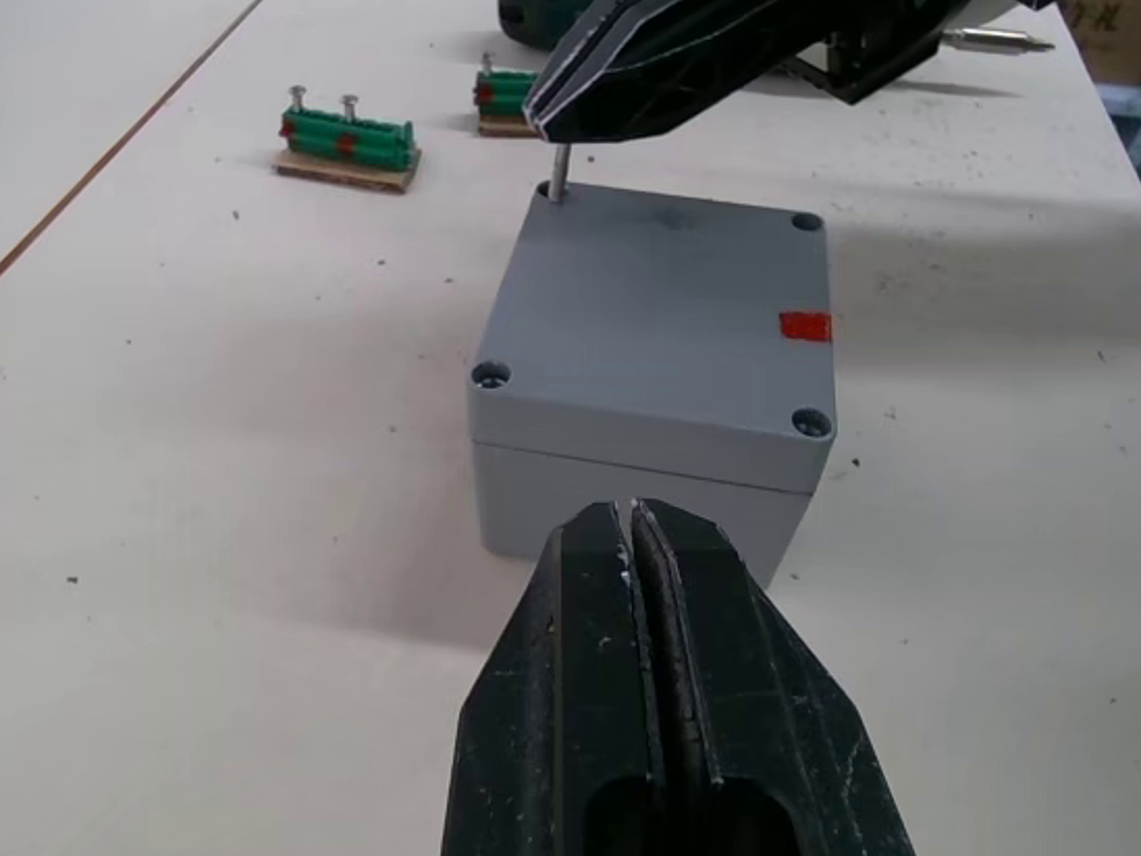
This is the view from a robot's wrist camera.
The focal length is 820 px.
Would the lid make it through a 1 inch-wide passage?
No.
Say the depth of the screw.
The screw sits 7.2 inches from the camera.
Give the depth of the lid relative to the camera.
The camera is separated from the lid by 6.7 inches.
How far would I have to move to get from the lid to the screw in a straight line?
As the crow flies, the lid to the screw is 1.7 inches.
